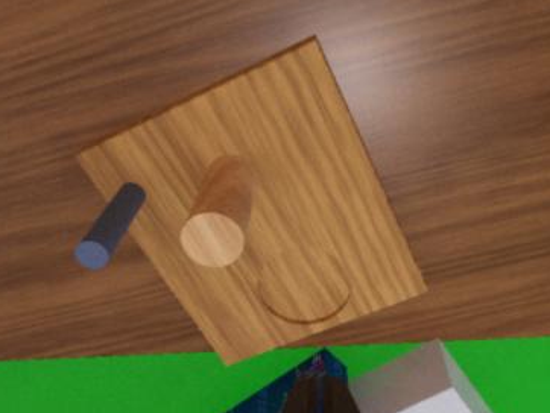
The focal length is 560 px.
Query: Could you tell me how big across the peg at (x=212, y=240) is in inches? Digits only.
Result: 0.8
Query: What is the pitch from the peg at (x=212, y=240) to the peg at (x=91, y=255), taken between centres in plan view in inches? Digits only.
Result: 1.6
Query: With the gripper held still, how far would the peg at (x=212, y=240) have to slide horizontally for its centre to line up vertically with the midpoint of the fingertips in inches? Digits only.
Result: 1.3
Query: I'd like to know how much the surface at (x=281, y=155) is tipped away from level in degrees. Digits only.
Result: 0
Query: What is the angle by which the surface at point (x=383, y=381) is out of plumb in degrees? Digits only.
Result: 0
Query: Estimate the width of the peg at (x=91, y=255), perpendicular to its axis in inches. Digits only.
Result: 0.4
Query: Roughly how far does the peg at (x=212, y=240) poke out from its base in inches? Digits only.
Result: 2.0
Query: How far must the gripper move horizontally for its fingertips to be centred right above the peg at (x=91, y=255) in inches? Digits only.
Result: 3.0
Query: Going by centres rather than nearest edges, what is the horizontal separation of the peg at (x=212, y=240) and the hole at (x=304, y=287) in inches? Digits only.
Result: 2.4
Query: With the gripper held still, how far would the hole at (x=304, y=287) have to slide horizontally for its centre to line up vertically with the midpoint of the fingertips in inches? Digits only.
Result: 2.2
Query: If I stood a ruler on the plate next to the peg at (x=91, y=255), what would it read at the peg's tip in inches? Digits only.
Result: 1.9
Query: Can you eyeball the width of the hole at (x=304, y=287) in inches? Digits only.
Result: 1.7
